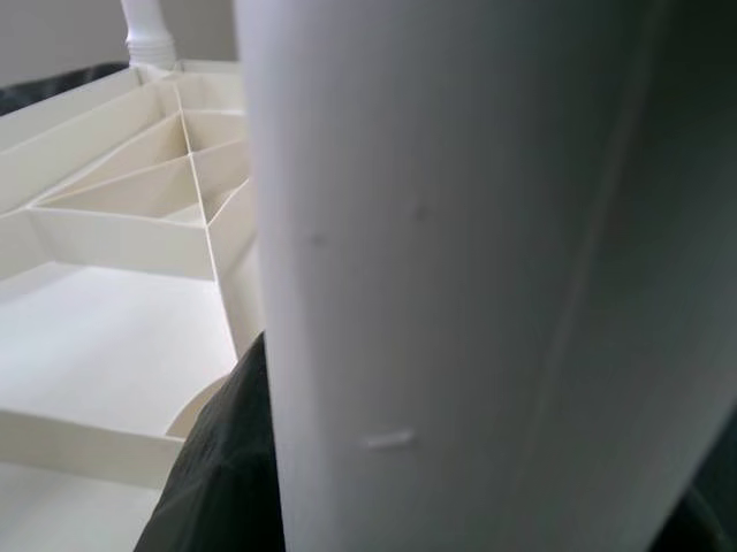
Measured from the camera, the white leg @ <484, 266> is 0.045 metres away.
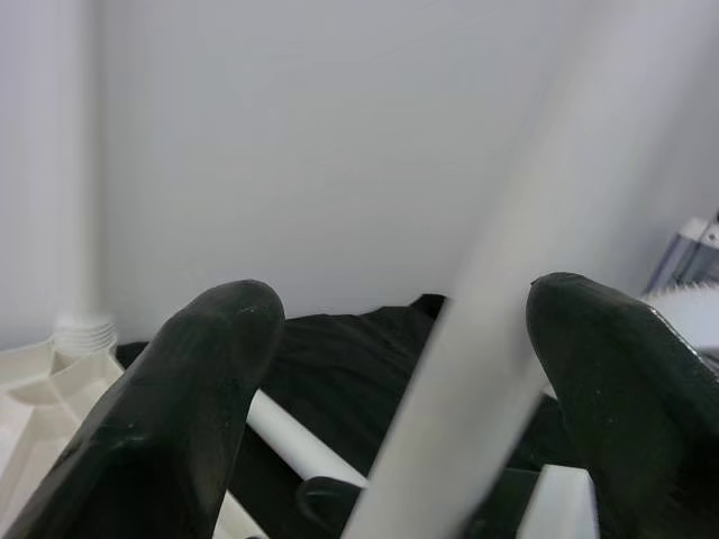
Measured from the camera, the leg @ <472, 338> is 0.108 metres away.
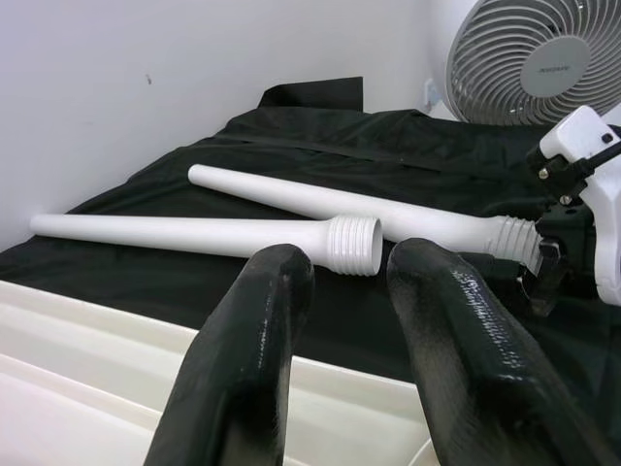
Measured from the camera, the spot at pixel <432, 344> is 0.071 metres away.
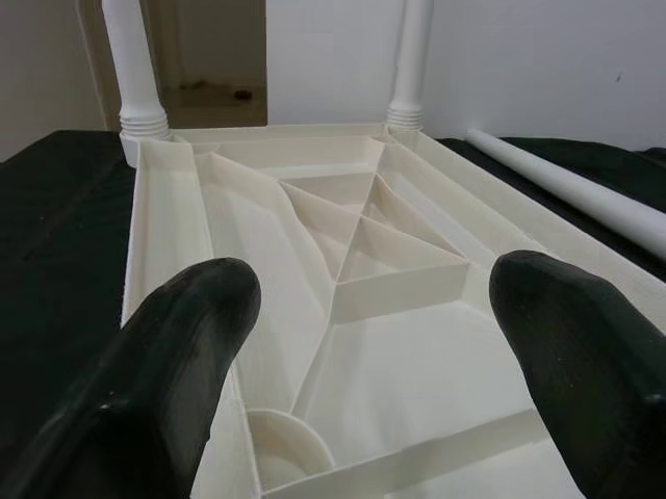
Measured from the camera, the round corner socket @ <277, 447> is 0.163 metres away.
